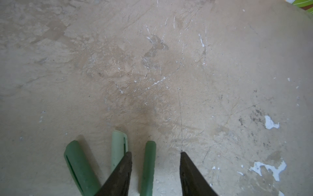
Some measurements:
The dark green pen cap at pixel <149, 166>: how far above or below the gripper axis, as the wrist camera sees it, in inches? Positive means down.
Answer: +1.1
Give the along-axis distance from the fingertip plane to the dark green pen cap at pixel <149, 166>. Use inches.
Answer: 0.5
Which way must you shift to be aligned with the sage green cap at pixel <118, 149>: left or right?
Answer: left
How far should I advance the hand so its fingertips are level with the sage green cap at pixel <118, 149>, in inches?
Answer: 0.9
